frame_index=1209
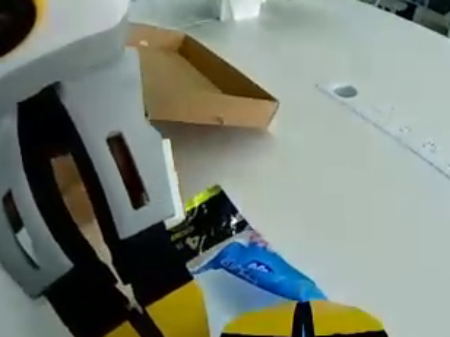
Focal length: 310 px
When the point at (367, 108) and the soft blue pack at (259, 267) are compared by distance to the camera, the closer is the soft blue pack at (259, 267).
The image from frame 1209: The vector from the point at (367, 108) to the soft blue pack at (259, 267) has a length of 15 in.
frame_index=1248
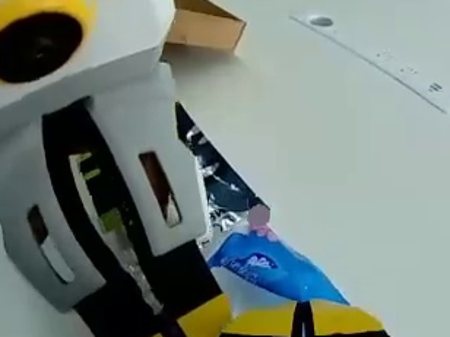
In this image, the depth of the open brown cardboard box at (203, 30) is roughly 12 in.
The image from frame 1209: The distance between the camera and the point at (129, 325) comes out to 3 in.
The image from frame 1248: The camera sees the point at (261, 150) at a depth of 11 in.
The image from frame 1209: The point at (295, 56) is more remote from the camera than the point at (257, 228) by 11 in.
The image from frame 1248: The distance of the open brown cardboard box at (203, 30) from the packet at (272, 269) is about 11 in.
